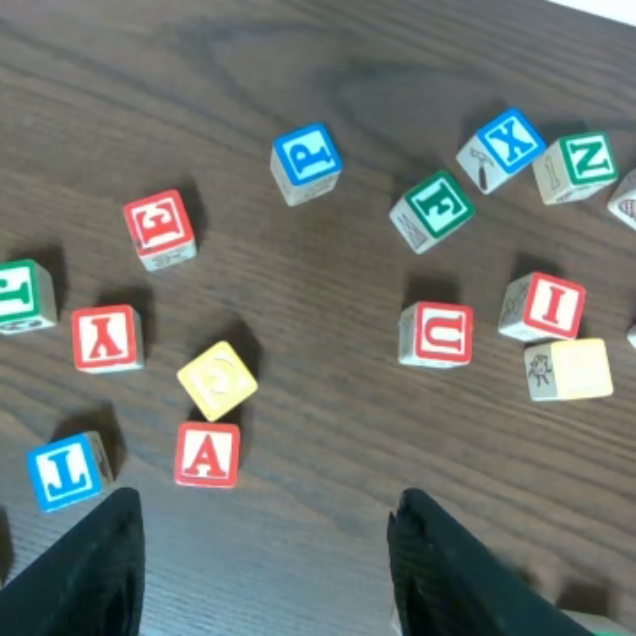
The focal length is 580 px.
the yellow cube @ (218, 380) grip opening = 30 millimeters
